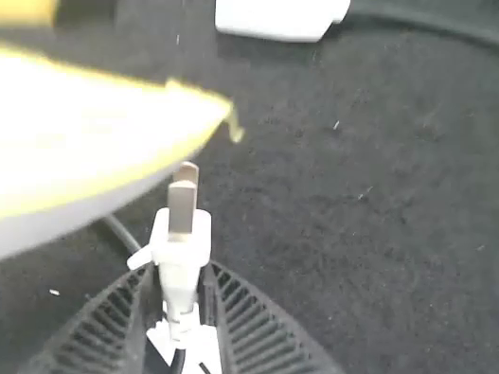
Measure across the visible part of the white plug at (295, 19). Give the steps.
Actual span ~ 5.4 cm
Opposite edges: (215, 19), (341, 19)
Span in pixels = 341 - 215 = 126 px
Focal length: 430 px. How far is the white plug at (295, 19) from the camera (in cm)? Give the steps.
Depth = focal length * actual span / span in pixels = 430 * 5.4 / 126 = 18.4 cm
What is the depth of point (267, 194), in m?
0.180
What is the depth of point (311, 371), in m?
0.083
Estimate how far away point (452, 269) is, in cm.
18.3
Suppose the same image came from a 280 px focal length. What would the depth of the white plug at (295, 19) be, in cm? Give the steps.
Depth = focal length * actual span / span in pixels = 280 * 5.4 / 126 = 12.0 cm
